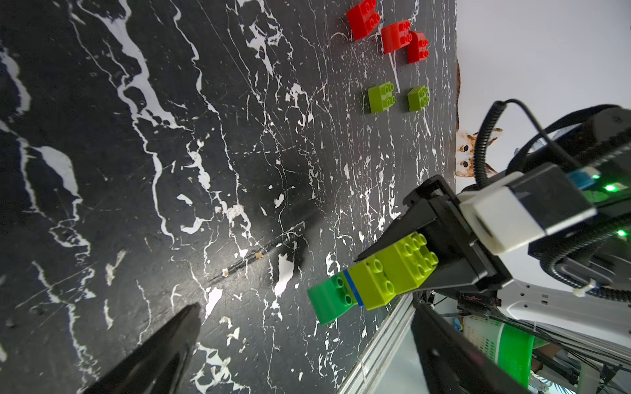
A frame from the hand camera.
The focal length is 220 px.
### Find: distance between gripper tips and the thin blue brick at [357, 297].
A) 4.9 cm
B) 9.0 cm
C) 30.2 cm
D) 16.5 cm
B) 9.0 cm

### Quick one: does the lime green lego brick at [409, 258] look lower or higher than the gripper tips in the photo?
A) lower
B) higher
B) higher

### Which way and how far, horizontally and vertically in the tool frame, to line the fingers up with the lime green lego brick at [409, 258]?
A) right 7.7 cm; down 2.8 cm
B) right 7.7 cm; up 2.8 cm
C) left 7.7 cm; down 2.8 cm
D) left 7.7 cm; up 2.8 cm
A) right 7.7 cm; down 2.8 cm

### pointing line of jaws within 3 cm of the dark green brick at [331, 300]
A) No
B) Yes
A) No

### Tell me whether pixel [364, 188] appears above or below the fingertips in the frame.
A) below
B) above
B) above

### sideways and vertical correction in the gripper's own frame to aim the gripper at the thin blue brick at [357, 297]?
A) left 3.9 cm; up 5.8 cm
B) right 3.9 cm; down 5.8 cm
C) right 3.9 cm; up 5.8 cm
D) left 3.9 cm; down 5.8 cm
B) right 3.9 cm; down 5.8 cm

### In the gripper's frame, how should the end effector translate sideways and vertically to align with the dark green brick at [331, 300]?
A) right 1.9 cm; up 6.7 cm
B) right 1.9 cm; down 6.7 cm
B) right 1.9 cm; down 6.7 cm

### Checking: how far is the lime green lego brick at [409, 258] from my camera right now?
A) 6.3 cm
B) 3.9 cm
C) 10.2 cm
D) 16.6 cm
D) 16.6 cm

